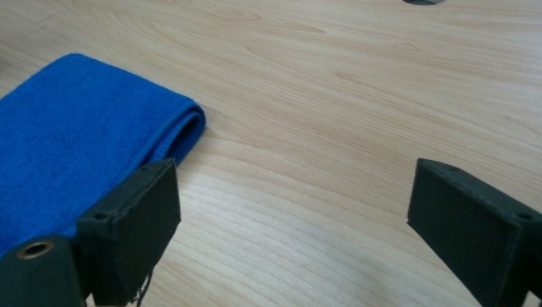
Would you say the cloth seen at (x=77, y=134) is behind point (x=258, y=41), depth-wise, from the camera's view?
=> nope
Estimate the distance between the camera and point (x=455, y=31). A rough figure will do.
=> ~242 mm
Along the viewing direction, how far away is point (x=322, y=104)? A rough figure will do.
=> ~205 mm
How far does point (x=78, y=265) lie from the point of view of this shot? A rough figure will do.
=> ~61 mm
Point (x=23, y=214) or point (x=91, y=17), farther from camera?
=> point (x=91, y=17)
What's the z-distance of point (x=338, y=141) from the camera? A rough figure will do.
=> ~183 mm
